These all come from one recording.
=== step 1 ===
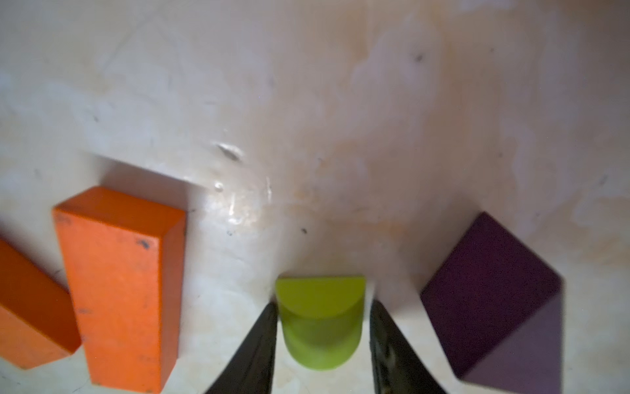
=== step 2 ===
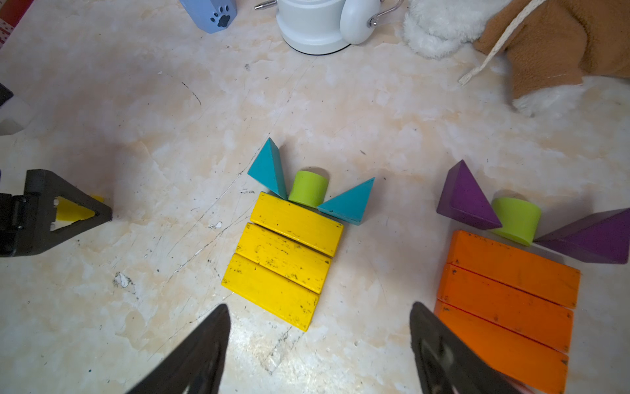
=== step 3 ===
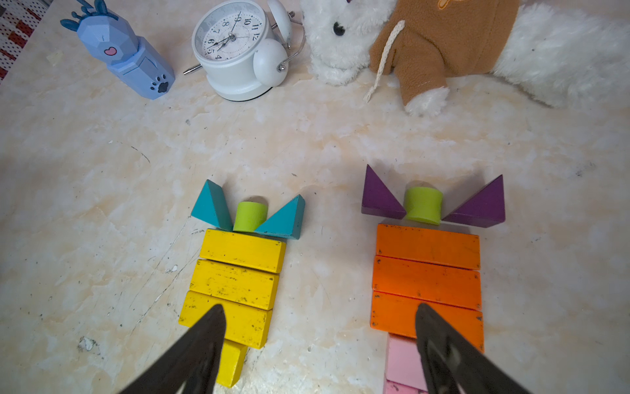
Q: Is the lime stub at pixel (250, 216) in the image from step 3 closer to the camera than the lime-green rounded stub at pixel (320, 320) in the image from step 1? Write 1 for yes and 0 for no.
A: 0
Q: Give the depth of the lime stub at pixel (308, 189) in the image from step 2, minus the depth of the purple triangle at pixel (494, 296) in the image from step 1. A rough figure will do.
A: 150 millimeters.
